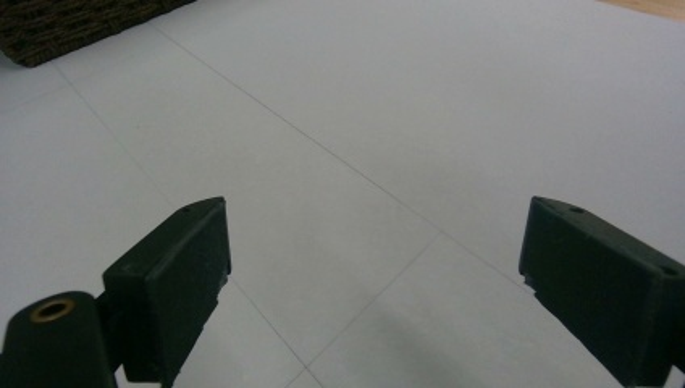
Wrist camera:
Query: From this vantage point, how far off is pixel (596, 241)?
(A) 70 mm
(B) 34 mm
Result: A
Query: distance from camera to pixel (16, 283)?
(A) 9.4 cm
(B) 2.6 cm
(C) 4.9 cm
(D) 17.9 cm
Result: D
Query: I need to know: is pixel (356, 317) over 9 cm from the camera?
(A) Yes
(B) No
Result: A
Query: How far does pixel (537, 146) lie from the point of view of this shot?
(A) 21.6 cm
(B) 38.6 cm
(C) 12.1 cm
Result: A
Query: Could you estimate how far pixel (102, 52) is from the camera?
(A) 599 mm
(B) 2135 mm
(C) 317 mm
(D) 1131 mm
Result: C
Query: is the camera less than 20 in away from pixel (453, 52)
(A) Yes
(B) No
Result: A
